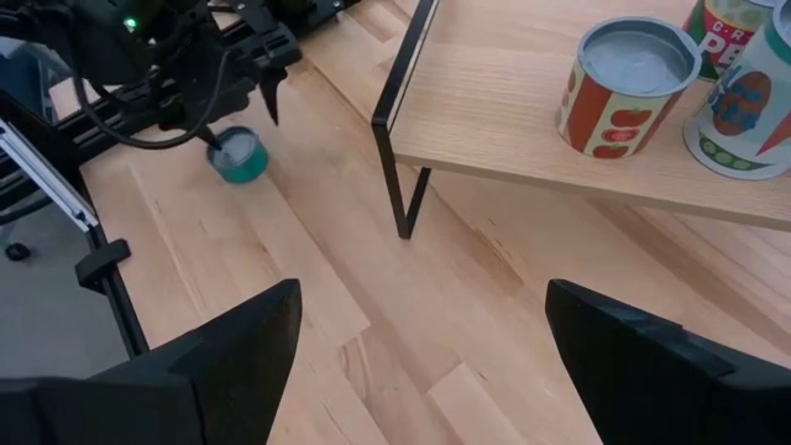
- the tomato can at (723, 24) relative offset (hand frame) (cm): 20 to the right; 9 up; 18 forward
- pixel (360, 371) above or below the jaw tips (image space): below
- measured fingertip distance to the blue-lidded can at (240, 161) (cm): 40
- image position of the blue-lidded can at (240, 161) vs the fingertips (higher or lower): higher
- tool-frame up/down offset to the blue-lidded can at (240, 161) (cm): 4 down
